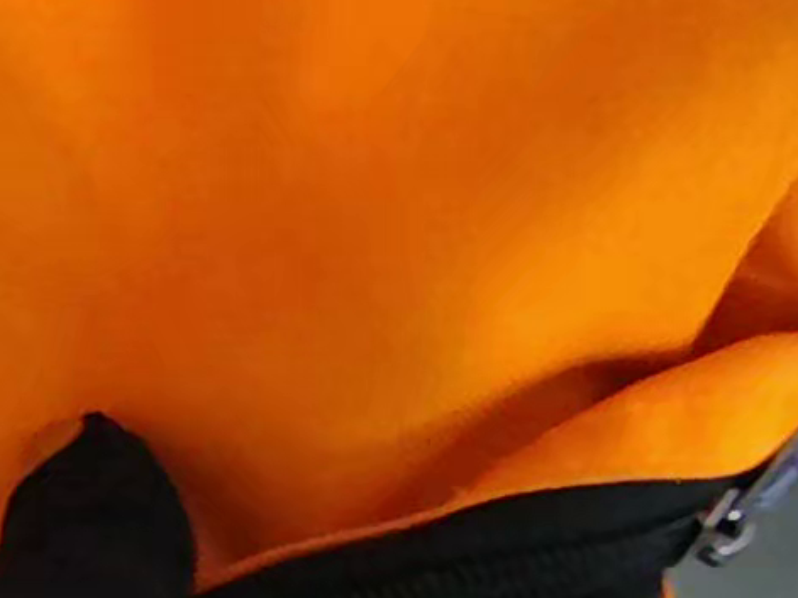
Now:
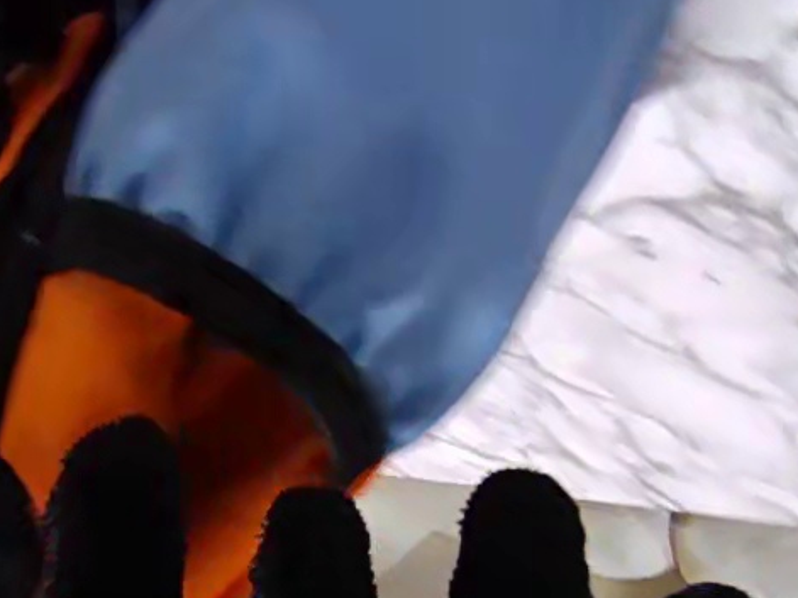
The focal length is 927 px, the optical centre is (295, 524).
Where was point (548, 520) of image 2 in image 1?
moved
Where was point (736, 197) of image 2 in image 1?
out of view
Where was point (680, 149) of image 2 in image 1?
out of view
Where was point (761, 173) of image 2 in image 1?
out of view
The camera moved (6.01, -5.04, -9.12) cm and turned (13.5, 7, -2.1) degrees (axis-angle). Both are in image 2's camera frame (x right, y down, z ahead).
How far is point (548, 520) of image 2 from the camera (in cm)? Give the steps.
In image 1: it moved, so can't triangulate
Depth ~ 13.4 cm
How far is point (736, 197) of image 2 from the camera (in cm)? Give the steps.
In image 1: out of view, so can't triangulate
Depth ~ 25.3 cm
